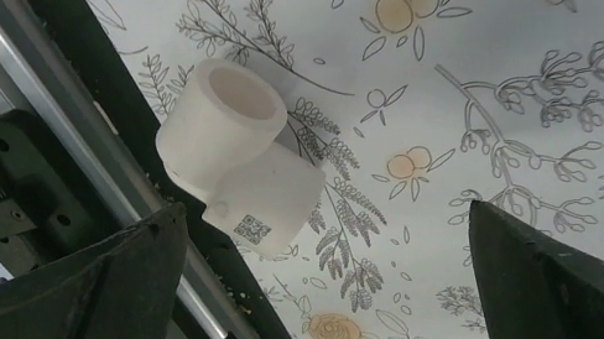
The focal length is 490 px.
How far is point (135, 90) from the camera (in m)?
0.187
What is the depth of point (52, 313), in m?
0.080
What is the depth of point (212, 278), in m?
0.244
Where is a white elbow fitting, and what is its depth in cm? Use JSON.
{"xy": [258, 189], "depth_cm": 15.6}
